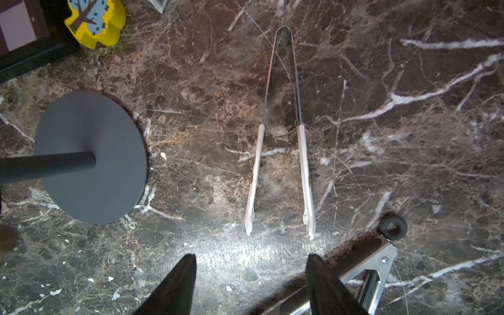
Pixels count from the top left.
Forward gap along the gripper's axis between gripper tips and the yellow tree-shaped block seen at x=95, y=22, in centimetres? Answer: 14.5 cm
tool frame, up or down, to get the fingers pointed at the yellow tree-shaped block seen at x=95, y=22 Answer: up
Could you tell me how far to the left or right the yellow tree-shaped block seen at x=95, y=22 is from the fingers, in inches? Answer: 5.9 in to the left
